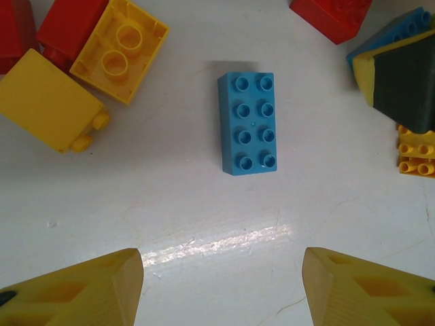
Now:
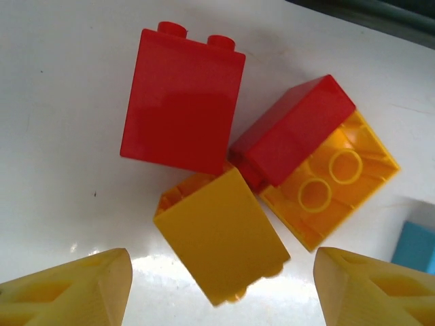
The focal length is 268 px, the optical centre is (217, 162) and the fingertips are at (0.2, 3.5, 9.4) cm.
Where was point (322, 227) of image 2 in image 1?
[130, 84]
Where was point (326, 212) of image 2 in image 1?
[129, 73]
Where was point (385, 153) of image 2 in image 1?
[154, 20]
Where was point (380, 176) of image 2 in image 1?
[158, 37]
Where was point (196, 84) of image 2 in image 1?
out of view
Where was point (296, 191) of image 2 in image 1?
[99, 62]
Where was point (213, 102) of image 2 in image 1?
out of view
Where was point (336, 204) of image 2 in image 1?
[134, 65]
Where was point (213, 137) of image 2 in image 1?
[4, 31]
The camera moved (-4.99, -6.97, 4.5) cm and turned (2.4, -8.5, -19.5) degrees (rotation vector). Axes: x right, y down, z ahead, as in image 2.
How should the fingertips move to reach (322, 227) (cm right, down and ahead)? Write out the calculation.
Same point in image 1: (130, 84)
Lens distortion: small
Corrected for the turn = (130, 84) rotated by (-2.4, 8.5, 19.5) degrees = (200, 81)
Shift in y = 81 - 227 = -146 px
Pixels from centre = 81 - 162 = -81 px
Depth = (focal length × move down - pixels from centre × move ahead) / shift = (268 × (-6.97) - (-81) × 4.5) / (-146) = (-1867.96 - (-364.5)) / (-146) = -1503.46 / (-146) = 10.3 cm
Right of the camera = (x - centre x) × depth / focal length = (322 - 217) × 10.3 / 268 = 4.0 cm
Down from the camera = (y - centre y) × depth / focal length = (227 - 162) × 10.3 / 268 = 2.5 cm
From the fingertips = (right, down, depth) - fingertips = (4.0, 2.5, 10.3) - (0.2, 3.5, 9.4) = (3.8, -1.0, 0.9) cm
Would the fingertips close on that exact spot? maybe
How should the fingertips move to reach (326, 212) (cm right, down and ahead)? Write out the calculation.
Same point in image 1: (129, 73)
Lens distortion: small
Corrected for the turn = (129, 73) rotated by (-2.4, 8.5, 19.5) degrees = (202, 71)
Shift in y = 71 - 212 = -141 px
Pixels from centre = 71 - 162 = -91 px
Depth = (focal length × move down - pixels from centre × move ahead) / shift = (268 × (-6.97) - (-91) × 4.5) / (-141) = (-1867.96 - (-409.5)) / (-141) = -1458.46 / (-141) = 10.3 cm
Right of the camera = (x - centre x) × depth / focal length = (326 - 217) × 10.3 / 268 = 4.2 cm
Down from the camera = (y - centre y) × depth / focal length = (212 - 162) × 10.3 / 268 = 1.9 cm
From the fingertips = (right, down, depth) - fingertips = (4.2, 1.9, 10.3) - (0.2, 3.5, 9.4) = (4.0, -1.6, 0.9) cm
Would the fingertips close on that exact spot? no
